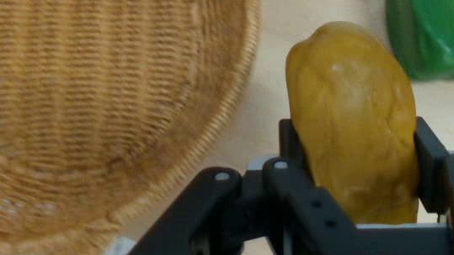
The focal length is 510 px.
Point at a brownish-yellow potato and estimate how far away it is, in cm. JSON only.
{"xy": [354, 118], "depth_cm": 16.8}
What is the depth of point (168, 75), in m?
0.356
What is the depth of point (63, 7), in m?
0.375
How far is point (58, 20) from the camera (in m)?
0.372
